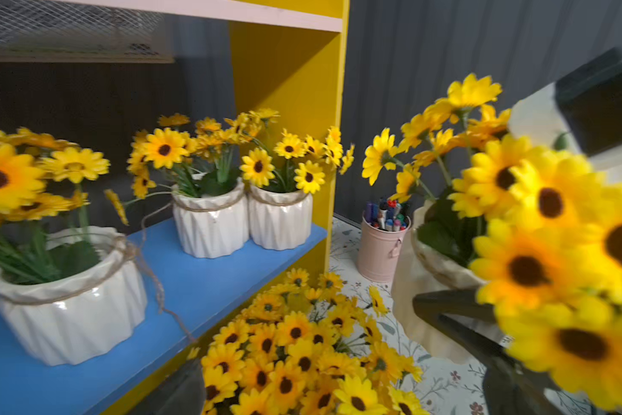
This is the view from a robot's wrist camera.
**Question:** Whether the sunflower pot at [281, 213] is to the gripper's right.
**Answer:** Nope

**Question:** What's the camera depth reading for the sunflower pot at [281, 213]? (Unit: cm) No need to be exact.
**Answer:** About 37 centimetres from the camera.

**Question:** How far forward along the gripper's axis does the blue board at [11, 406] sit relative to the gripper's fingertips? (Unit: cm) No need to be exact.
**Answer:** The blue board at [11, 406]: 7 centimetres.

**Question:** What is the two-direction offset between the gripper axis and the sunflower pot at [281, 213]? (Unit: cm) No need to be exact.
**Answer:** The sideways and vertical offset from the gripper's axis to the sunflower pot at [281, 213] is 8 centimetres to the left and 8 centimetres down.

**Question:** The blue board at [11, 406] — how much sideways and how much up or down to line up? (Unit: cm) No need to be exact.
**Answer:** Slide 25 centimetres to the left and 13 centimetres down.

